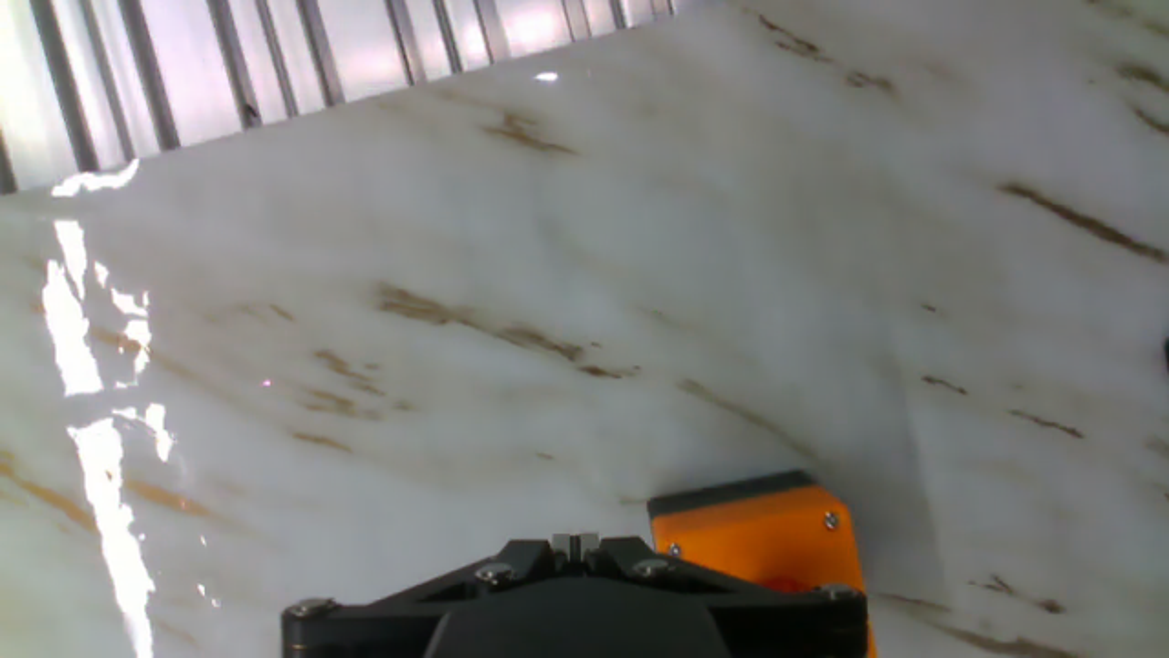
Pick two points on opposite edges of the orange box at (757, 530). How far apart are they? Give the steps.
Actual span ≈ 8.1 cm
Opposite edges: (650, 528), (853, 533)
Apparent span = sqrt((853 - 650)^2 + (533 - 528)^2) = 203 px
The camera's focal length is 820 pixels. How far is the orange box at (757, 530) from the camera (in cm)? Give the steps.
Depth = focal length * actual span / apparent span = 820 * 8.1 / 203 = 32.7 cm
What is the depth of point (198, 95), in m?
0.379
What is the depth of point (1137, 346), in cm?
38.7
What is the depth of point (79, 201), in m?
0.379
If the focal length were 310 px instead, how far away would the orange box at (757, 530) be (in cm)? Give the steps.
Depth = focal length * actual span / apparent span = 310 * 8.1 / 203 = 12.4 cm
